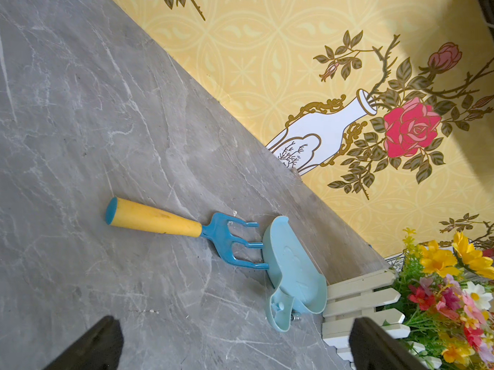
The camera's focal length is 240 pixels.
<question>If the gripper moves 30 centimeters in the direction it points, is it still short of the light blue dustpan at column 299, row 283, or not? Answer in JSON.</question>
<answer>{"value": false}</answer>
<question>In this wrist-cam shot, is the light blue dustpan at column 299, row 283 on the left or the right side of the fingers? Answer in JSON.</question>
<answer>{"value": "right"}</answer>
